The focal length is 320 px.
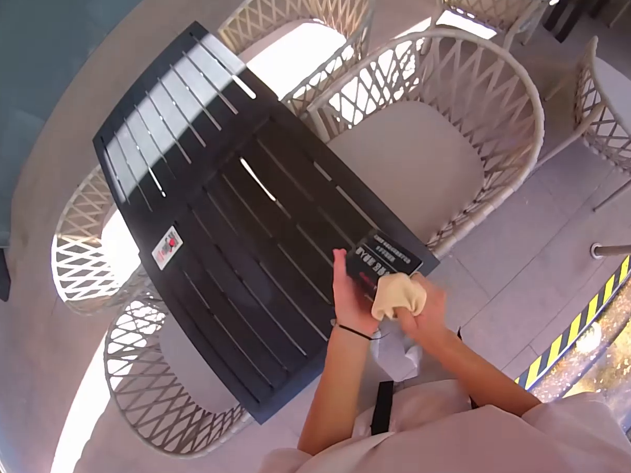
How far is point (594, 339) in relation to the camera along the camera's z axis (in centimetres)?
117.9

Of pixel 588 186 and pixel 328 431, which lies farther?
pixel 588 186

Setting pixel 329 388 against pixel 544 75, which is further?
pixel 544 75

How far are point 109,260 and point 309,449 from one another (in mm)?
1347

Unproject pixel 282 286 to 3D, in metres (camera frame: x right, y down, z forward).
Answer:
(-0.085, 0.121, 0.783)

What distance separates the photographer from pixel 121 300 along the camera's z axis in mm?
1038

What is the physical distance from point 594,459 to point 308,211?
0.740m

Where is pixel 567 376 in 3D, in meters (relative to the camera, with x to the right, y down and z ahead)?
(1.313, 0.755, 1.190)

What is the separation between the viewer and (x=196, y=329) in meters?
0.858

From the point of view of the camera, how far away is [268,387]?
2.520 feet

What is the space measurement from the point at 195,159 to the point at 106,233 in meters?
0.838

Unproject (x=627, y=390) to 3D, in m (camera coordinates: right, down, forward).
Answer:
(1.776, 0.914, 1.015)

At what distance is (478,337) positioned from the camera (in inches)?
50.76

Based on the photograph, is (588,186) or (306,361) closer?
(306,361)

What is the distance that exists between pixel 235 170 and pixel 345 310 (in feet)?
1.848

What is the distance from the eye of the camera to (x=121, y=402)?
965 millimetres

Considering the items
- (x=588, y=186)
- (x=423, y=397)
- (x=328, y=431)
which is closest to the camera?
(x=328, y=431)

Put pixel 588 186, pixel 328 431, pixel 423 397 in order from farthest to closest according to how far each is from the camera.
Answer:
pixel 588 186, pixel 423 397, pixel 328 431

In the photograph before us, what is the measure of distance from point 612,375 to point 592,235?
2.876ft

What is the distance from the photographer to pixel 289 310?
77.6 centimetres

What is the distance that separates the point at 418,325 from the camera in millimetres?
423

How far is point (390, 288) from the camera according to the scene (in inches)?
16.28

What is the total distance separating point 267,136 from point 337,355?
0.631 meters
